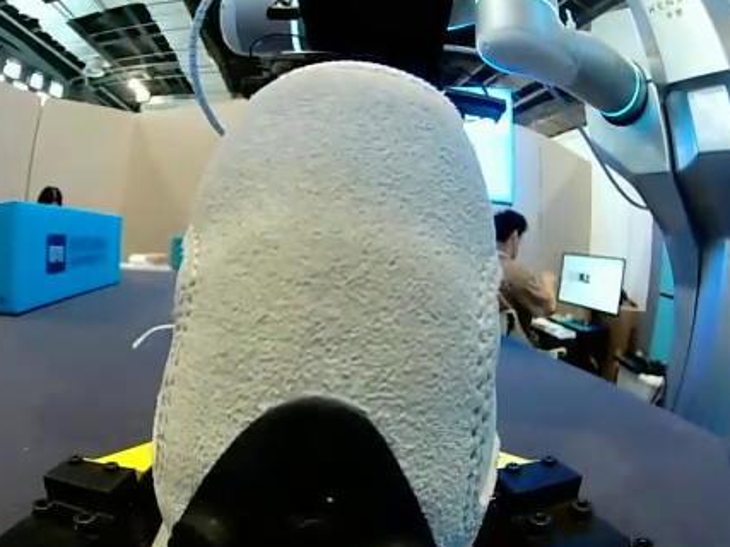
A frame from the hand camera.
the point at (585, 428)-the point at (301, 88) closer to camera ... the point at (301, 88)
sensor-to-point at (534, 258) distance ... 2367 millimetres
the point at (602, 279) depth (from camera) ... 2048 millimetres
